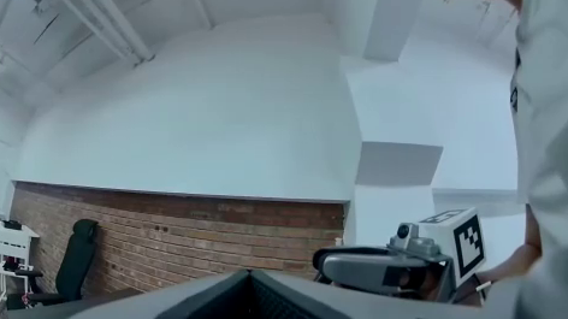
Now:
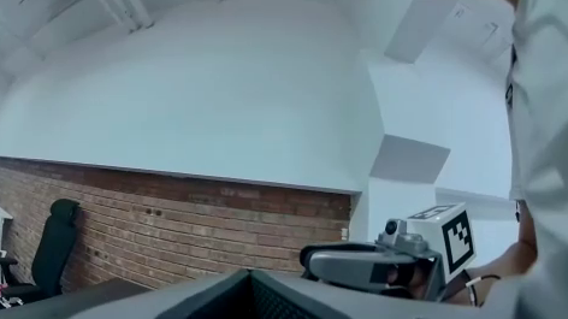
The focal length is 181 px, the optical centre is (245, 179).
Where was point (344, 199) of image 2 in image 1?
[336, 208]
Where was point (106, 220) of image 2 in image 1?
[121, 237]
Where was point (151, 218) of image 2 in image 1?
[159, 234]
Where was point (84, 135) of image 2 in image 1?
[100, 162]
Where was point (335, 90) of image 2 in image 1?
[319, 102]
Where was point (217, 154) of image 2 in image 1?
[210, 174]
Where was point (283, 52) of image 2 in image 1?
[269, 71]
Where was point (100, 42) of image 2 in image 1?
[110, 76]
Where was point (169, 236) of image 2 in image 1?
[174, 250]
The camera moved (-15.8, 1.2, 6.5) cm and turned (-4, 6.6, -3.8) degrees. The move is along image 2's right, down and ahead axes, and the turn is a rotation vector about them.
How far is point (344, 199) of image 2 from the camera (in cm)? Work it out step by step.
In image 1: (336, 208)
Lens distortion: too large to triangulate
Depth by eye ≈ 90.7 cm
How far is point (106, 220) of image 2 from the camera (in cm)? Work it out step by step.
In image 1: (121, 237)
Lens distortion: too large to triangulate
Depth by eye ≈ 103.0 cm
